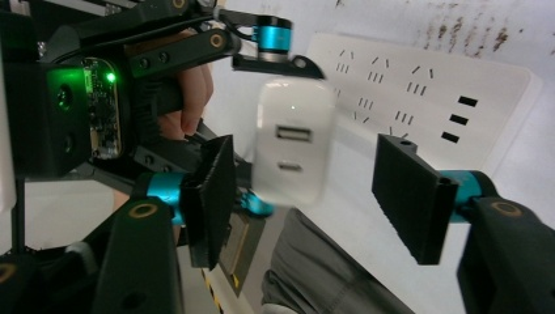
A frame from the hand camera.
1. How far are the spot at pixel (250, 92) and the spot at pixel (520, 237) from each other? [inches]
Looks like 17.4 in.
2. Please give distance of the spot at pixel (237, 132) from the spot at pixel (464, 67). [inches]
They're about 14.4 in apart.
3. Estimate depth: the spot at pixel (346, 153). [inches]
The camera is 12.6 in from the spot at pixel (346, 153).
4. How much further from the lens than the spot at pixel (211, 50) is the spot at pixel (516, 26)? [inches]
Roughly 3.0 in farther from the camera.
